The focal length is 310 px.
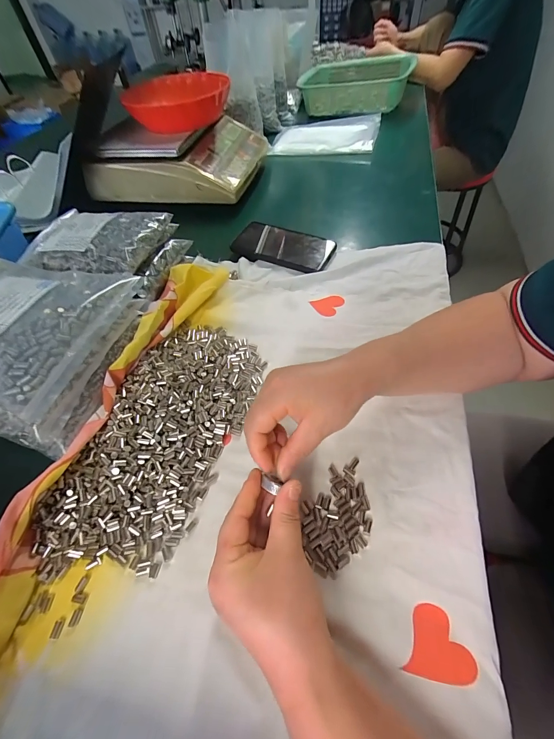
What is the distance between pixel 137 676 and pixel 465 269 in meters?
1.962

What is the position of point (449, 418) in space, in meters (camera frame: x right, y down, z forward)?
(0.173, 0.049, 0.311)

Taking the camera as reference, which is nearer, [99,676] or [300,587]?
[300,587]

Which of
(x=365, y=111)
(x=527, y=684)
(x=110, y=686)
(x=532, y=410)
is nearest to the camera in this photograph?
(x=110, y=686)

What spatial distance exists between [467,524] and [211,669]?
22.4cm

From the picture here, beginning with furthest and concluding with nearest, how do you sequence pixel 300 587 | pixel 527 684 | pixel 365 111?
1. pixel 365 111
2. pixel 527 684
3. pixel 300 587

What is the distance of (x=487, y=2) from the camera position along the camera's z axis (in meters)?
0.784

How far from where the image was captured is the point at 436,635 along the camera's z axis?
21.8cm

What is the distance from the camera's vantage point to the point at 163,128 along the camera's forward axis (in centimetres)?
58.2

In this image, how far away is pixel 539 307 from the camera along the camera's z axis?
10.45 inches

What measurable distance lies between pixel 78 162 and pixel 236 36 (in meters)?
0.433

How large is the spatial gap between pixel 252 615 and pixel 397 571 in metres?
0.125

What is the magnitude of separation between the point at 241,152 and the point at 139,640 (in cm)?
76.6

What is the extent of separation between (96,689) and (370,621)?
0.652 ft

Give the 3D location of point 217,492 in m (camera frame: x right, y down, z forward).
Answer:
(-0.056, 0.115, 0.291)

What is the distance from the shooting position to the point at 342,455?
0.989 ft

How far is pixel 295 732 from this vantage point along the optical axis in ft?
0.526

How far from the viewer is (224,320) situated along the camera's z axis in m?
0.422

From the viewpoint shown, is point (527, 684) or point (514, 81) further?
point (514, 81)

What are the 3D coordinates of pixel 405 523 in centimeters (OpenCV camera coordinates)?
(10.9, 13.0, 26.2)

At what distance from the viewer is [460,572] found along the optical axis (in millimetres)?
239

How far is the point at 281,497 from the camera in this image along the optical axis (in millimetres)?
223

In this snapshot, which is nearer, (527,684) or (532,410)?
(527,684)
